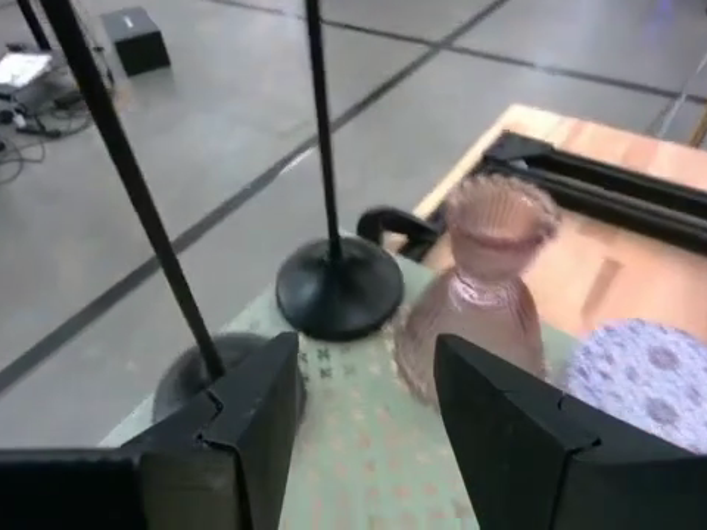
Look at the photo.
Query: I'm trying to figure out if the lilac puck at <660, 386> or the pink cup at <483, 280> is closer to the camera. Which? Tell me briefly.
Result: the lilac puck
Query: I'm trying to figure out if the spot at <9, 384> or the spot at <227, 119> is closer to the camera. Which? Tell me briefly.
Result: the spot at <9, 384>
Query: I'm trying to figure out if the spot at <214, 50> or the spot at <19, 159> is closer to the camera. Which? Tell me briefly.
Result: the spot at <19, 159>
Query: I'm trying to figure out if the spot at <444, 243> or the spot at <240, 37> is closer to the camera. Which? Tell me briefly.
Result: the spot at <444, 243>
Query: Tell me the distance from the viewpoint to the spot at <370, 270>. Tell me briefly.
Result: Roughly 0.34m.
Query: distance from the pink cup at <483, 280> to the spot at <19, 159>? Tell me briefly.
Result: Looks like 2.50m.
